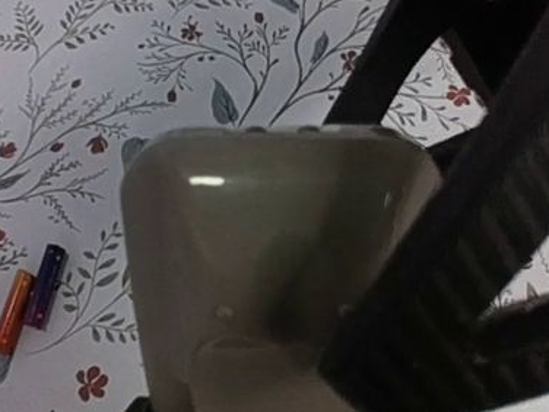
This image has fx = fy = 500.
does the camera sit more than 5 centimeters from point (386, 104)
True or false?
True.
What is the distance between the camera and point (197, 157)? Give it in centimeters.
6.7 centimeters.
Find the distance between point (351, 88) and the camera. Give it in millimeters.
120 millimeters.
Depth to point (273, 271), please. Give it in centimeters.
6.7 centimeters.
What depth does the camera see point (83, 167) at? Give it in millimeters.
262 millimeters.
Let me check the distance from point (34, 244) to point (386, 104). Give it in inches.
7.9 inches.
